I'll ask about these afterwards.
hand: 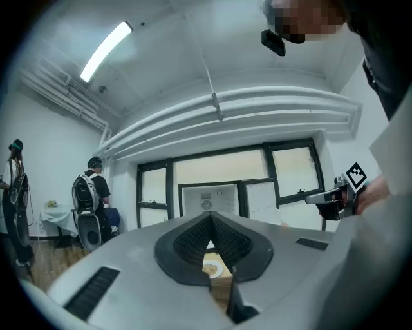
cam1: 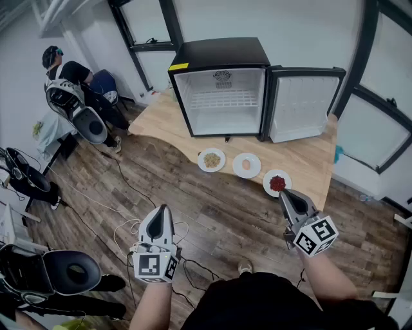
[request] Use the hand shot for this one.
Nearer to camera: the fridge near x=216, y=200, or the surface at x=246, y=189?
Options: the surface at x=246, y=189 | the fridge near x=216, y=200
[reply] the surface at x=246, y=189
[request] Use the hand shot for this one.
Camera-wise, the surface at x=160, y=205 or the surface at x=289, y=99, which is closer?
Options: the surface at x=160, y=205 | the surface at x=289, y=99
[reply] the surface at x=289, y=99
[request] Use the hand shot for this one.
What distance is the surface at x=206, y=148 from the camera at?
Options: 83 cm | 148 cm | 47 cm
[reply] 148 cm
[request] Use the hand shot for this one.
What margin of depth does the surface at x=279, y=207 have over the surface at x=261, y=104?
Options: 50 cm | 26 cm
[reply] 26 cm
